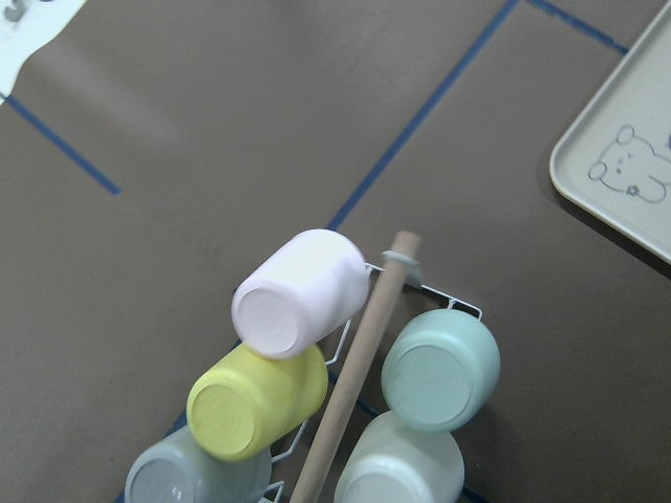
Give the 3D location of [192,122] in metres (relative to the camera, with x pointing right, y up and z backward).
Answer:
(-0.151, 0.139, -0.513)

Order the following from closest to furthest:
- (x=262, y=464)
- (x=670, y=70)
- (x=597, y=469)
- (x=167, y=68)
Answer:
(x=262, y=464) < (x=597, y=469) < (x=670, y=70) < (x=167, y=68)

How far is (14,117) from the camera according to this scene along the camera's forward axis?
0.550 meters

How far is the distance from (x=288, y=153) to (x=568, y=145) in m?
0.263

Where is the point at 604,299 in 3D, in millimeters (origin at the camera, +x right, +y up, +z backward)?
(232, -39, -421)

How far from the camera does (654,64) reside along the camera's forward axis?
0.444m

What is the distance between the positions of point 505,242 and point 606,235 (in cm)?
8.6

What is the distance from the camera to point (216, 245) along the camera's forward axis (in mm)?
486

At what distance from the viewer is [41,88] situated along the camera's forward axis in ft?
1.805

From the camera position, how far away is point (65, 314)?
0.500 m

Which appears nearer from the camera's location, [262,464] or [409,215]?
[262,464]

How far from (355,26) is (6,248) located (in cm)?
44.0

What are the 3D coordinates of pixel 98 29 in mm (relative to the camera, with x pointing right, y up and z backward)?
(-270, 255, -552)

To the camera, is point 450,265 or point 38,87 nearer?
point 450,265

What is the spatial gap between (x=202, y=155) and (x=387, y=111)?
194 millimetres

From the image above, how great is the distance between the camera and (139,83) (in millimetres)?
531

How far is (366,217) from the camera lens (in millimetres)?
467

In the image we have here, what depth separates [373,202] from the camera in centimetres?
46.8

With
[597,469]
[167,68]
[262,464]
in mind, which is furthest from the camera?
[167,68]

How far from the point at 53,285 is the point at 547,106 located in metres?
0.524

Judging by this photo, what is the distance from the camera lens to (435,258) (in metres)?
0.451

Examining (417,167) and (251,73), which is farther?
(251,73)

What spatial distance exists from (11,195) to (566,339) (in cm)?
58.5
